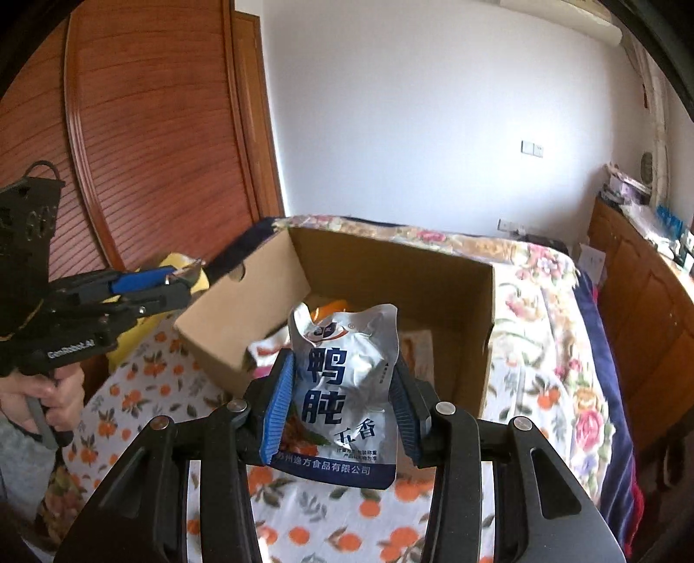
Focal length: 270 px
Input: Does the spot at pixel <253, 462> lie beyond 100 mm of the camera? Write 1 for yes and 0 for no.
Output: 0
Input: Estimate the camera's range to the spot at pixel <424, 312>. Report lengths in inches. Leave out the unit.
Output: 14.5
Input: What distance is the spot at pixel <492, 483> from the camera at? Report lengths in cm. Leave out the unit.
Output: 18.8
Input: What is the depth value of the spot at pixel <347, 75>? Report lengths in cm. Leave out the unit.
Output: 142.6
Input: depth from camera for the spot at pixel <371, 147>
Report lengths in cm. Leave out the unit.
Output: 172.1
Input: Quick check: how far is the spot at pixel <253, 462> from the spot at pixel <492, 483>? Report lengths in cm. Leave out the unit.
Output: 27.4
